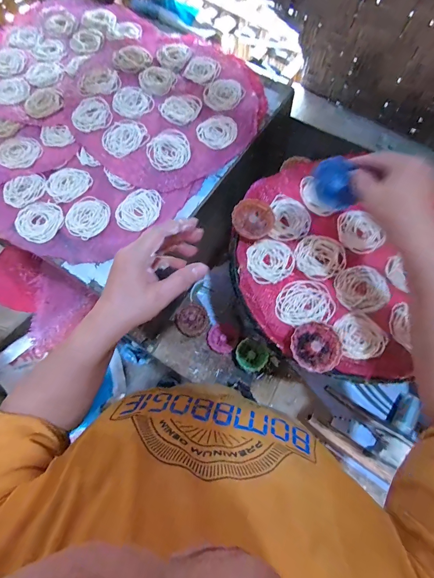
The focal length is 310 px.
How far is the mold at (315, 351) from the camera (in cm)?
39.8
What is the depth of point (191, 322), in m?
0.65
